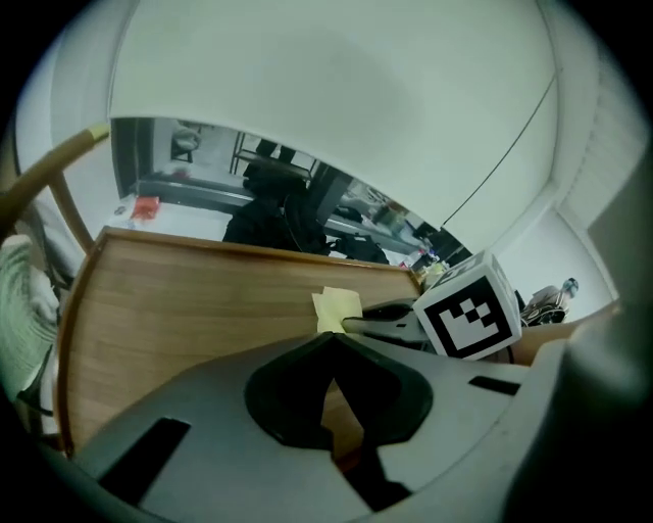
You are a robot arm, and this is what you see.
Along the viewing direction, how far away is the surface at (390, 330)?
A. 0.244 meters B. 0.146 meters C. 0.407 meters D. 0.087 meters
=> B
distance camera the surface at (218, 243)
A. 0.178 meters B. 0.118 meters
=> A
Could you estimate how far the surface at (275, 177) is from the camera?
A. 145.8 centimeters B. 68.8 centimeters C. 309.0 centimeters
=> B
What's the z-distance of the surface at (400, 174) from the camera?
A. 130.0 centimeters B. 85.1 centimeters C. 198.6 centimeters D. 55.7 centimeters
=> D
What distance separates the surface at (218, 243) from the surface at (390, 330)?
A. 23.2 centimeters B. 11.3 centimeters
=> A
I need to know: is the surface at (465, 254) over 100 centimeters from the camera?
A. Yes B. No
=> A
